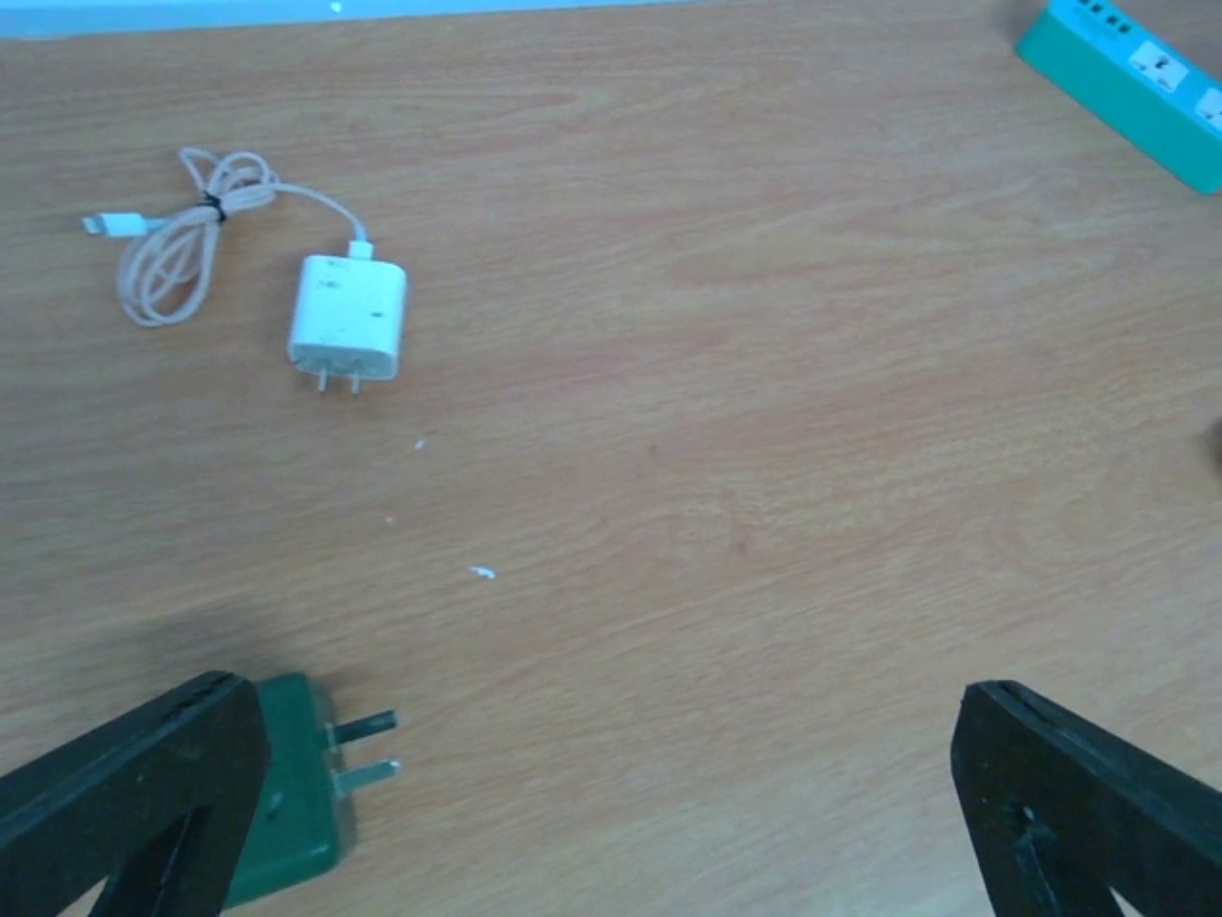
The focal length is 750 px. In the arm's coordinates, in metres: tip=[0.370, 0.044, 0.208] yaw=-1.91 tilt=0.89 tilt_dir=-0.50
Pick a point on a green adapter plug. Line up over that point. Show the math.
Green adapter plug: pixel (302, 830)
Where the gripper would land: (506, 763)
Offset right in the image ≈ -0.058 m
Offset up in the image ≈ -0.021 m
Image right, in the arm's axes = (cos(yaw), sin(yaw)) = (cos(-1.91), sin(-1.91)) = (-0.333, -0.943)
Image up, in the arm's axes = (-sin(yaw), cos(yaw)) = (0.943, -0.333)
Move = offset right × image right + offset up × image up = -0.058 × (-0.333, -0.943) + (-0.021) × (0.943, -0.333) = (0.000, 0.062) m
New position = tip + move = (0.370, 0.044) + (0.000, 0.062) = (0.370, 0.106) m
Length of the move = √(0.000² + 0.062²) = 0.062 m
Lined up to begin with (within 0.02 m)? 0.062 ≥ 0.02, so no
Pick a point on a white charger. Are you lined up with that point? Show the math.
White charger: pixel (350, 314)
Where the gripper would land: (506, 763)
Offset right in the image ≈ -0.076 m
Offset up in the image ≈ 0.164 m
Image right, in the arm's axes = (cos(yaw), sin(yaw)) = (cos(-1.91), sin(-1.91)) = (-0.333, -0.943)
Image up, in the arm's axes = (-sin(yaw), cos(yaw)) = (0.943, -0.333)
Move = offset right × image right + offset up × image up = -0.076 × (-0.333, -0.943) + 0.164 × (0.943, -0.333) = (0.180, 0.017) m
New position = tip + move = (0.370, 0.044) + (0.180, 0.017) = (0.550, 0.061) m
Length of the move = √(0.180² + 0.017²) = 0.181 m
Lined up (within 0.02 m)? 0.181 ≥ 0.02, so no
